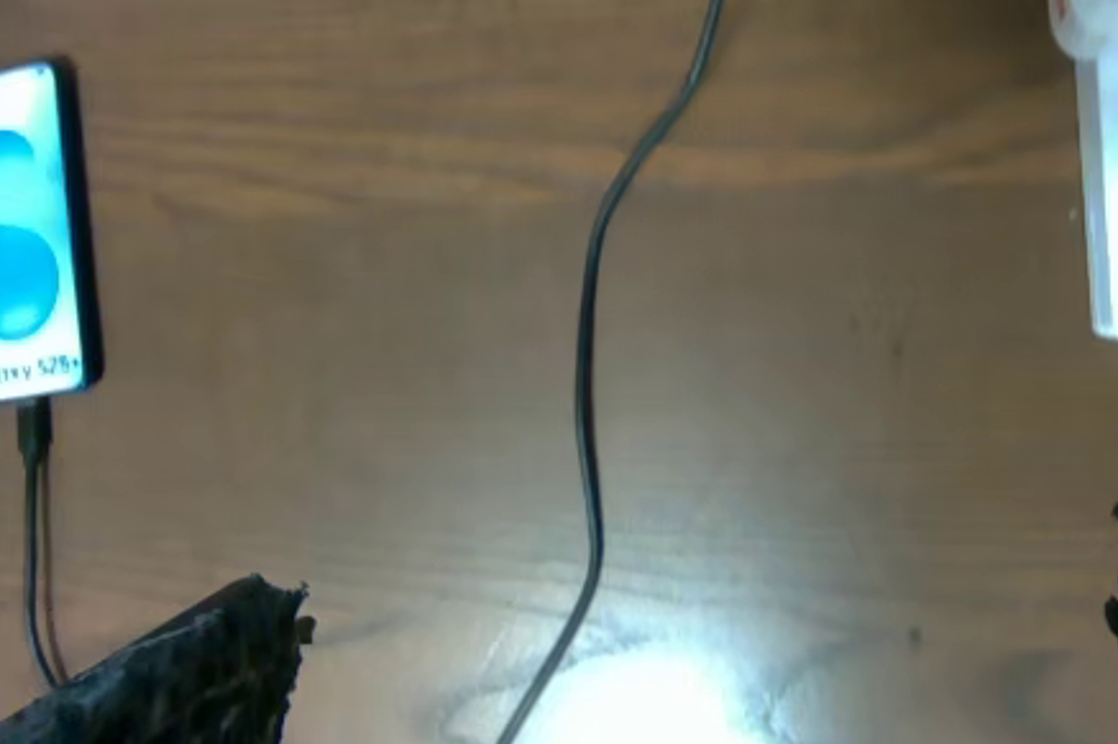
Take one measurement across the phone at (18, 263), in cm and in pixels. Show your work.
Physical span ≈ 15.6 cm
Edge pixels: (0, 72), (32, 397)
Span in pixels = √((32 - 0)² + (397 - 72)²) = 327 px
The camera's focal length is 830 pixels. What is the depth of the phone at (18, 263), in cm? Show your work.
Distance from the camera = focal length · physical span / span in pixels = 830 · 15.6 / 327 = 39.6 cm
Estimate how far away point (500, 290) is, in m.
0.35
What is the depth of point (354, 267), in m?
0.37
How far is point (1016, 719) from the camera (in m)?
0.31
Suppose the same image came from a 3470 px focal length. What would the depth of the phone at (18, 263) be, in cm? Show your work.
Distance from the camera = focal length · physical span / span in pixels = 3470 · 15.6 / 327 = 165.5 cm
